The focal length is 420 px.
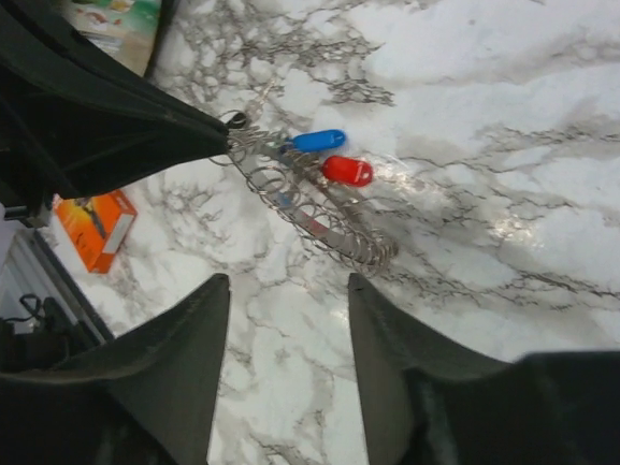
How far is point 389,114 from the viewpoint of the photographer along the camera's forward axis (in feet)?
1.13

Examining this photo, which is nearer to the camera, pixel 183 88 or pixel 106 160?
pixel 106 160

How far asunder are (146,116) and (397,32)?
246 mm

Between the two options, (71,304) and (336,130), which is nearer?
(336,130)

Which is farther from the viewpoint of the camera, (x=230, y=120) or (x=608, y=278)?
(x=230, y=120)

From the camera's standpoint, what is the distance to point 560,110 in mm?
273

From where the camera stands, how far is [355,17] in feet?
1.23

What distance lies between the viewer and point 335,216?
356 millimetres

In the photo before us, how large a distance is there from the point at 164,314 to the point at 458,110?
0.910ft

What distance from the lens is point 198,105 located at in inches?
19.29

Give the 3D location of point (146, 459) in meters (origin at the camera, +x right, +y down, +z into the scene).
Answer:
(-0.027, 0.038, 0.071)

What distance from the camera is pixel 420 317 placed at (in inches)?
12.16

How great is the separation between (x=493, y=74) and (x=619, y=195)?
11.7cm

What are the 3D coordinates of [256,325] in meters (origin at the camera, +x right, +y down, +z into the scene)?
(-0.051, 0.088, 0.397)

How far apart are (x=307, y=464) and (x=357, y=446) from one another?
0.170ft

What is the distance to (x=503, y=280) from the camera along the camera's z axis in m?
0.28

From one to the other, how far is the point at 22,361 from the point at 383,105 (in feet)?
1.72

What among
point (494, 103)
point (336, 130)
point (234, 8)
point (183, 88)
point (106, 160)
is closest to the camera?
point (106, 160)

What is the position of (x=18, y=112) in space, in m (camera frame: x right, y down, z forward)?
(-0.114, -0.047, 0.162)

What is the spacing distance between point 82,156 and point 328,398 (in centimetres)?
25.8

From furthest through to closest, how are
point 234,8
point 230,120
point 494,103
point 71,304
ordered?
point 71,304 > point 234,8 > point 230,120 > point 494,103

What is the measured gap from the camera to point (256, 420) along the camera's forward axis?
0.38 metres

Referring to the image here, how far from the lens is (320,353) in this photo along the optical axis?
353mm
